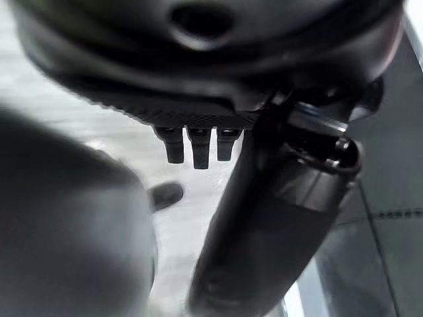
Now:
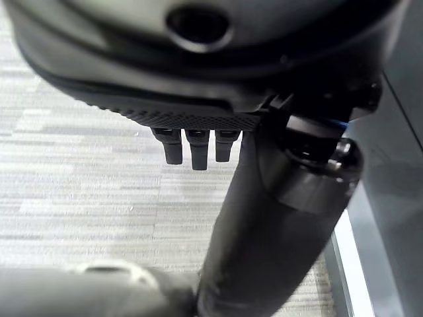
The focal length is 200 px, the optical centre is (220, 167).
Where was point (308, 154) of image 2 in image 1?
on the gripper
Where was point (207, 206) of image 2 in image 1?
[146, 135]
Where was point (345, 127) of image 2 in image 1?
on the gripper
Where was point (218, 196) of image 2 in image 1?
hidden
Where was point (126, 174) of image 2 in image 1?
[51, 107]
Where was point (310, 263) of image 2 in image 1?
on the gripper
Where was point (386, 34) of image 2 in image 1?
on the gripper
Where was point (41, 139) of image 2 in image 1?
out of view
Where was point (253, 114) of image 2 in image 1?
on the gripper
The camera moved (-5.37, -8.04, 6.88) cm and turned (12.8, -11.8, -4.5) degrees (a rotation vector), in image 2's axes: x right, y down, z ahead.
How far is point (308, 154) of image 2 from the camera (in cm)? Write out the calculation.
Same point in image 1: it moves with the camera, so can't triangulate
Depth ≈ 5.5 cm
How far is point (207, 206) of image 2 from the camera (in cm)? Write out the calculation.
Same point in image 1: (146, 135)
Lens distortion: small
Without the rotation = (146, 135) rotated by (-12.8, 11.8, 4.5) degrees = (192, 177)
Shift in y = 177 - 206 = -29 px
Pixels from centre = 177 - 167 = 10 px
Depth = (focal length × move down - pixels from centre × move ahead) / shift = (200 × (-8.04) - 10 × 6.88) / (-29) = (-1608 - 68.8) / (-29) = -1676.8 / (-29) = 57.8 cm
